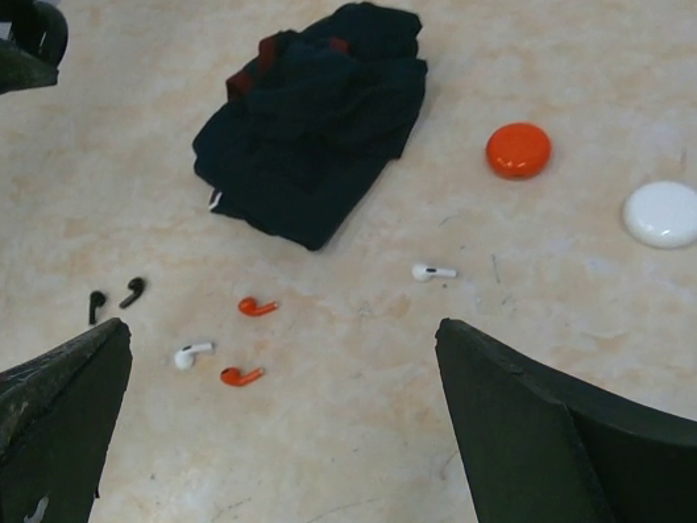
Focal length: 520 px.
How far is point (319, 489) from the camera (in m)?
0.347
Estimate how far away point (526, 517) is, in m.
0.095
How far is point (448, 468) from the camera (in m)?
0.329
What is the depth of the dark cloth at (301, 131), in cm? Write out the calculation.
True size ~ 22.8 cm
Edge pixels: (231, 215), (404, 12)
Size in pixels = sqrt((404 - 231)**2 + (215 - 12)**2) = 267 px
Distance = focal length * true size / size in pixels = 520 * 22.8 / 267 = 44.4 cm
